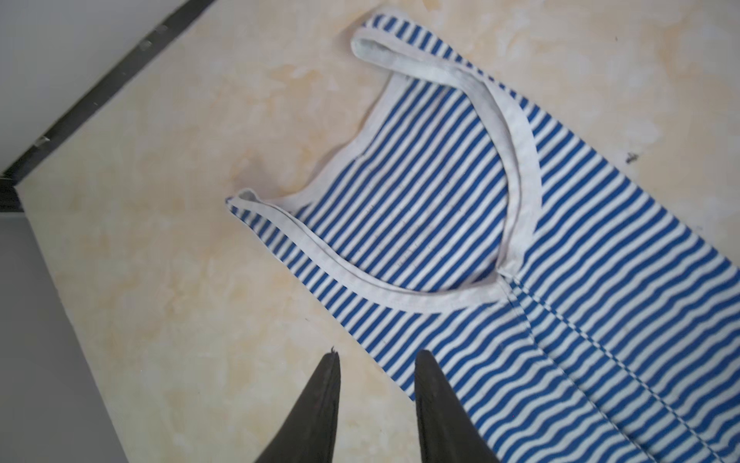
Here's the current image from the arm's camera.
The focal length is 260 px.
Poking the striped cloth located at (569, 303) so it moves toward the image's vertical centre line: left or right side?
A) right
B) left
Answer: A) right
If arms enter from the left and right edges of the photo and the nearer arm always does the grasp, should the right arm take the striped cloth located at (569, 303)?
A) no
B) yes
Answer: B) yes
